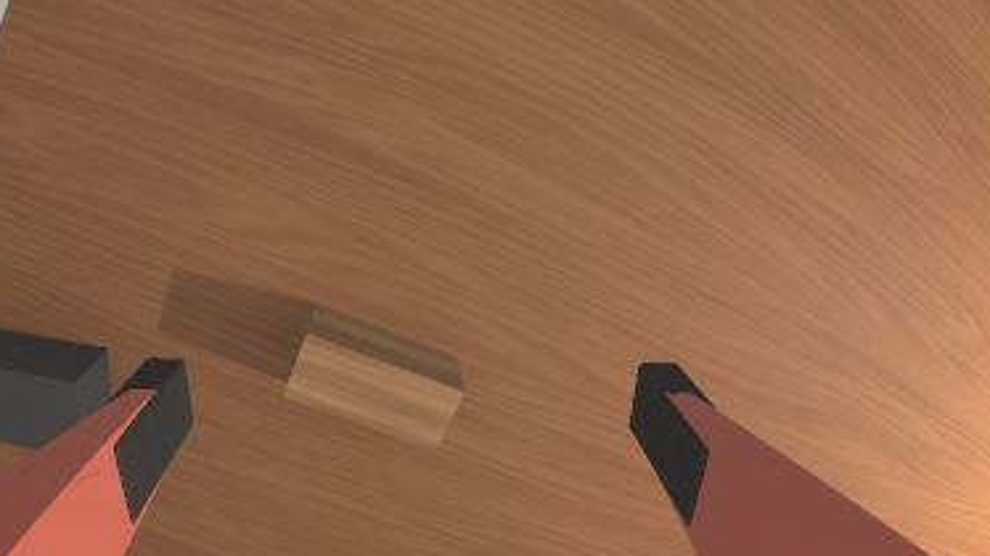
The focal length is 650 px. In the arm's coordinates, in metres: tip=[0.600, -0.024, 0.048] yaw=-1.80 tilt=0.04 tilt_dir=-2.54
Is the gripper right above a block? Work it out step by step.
Block: at (377, 377)
Going straight down, the gripper lands at: (403, 247)
Offset right in the picture ≈ -0.010 m
Offset up in the picture ≈ -0.038 m
Picture right, in the arm's axes = (cos(yaw), sin(yaw)) = (cos(-1.80), sin(-1.80)) = (-0.227, -0.974)
Picture up, in the arm's axes = (-sin(yaw), cos(yaw)) = (0.974, -0.227)
Move = offset right · picture right + offset up · picture up = -0.010 · (-0.227, -0.974) + (-0.038) · (0.974, -0.227) = (-0.035, 0.018) m
New position = tip + move = (0.600, -0.024) + (-0.035, 0.018) = (0.565, -0.006) m
Distance to move = √((-0.035)² + 0.018²) = 0.039 m
Lined up (within 0.02 m)? 0.039 ≥ 0.02, so no
